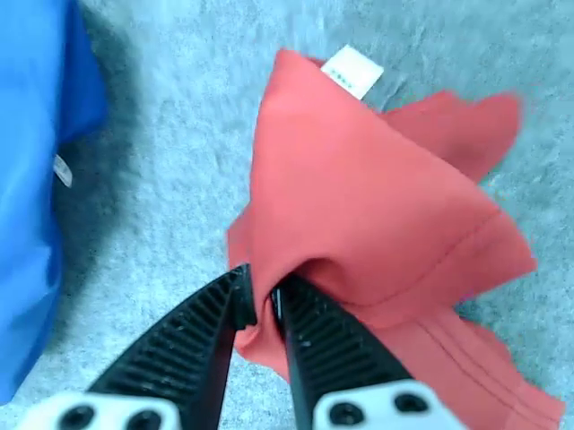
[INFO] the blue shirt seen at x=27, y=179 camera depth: 0.171 meters
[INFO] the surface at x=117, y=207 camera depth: 0.224 meters
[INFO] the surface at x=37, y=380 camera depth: 0.255 meters
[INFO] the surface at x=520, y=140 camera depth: 0.208 meters
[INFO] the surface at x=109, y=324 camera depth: 0.243 meters
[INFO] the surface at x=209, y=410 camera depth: 0.088 meters
